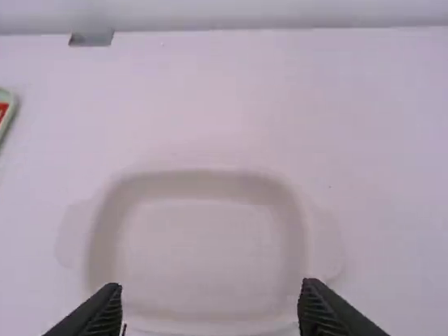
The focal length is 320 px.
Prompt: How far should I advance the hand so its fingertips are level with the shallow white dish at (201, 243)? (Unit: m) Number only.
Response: 0.176

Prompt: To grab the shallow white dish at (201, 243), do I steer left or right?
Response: left

